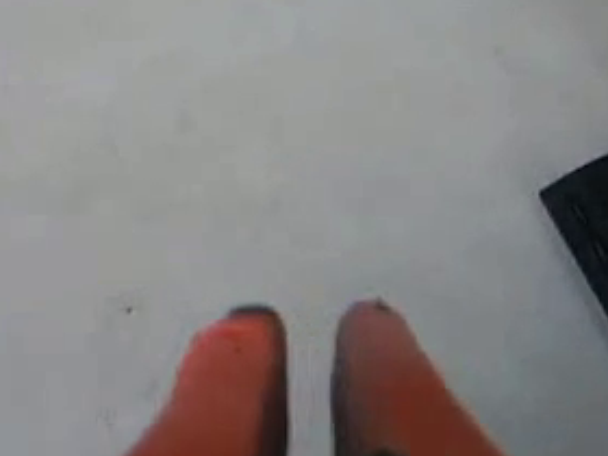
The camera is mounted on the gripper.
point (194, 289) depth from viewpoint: 0.322 m
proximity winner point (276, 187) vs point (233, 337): point (233, 337)
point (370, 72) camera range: 0.371 m
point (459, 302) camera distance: 0.355 m
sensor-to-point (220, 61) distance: 0.350 m
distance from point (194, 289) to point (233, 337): 0.217 m
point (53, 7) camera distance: 0.332 m
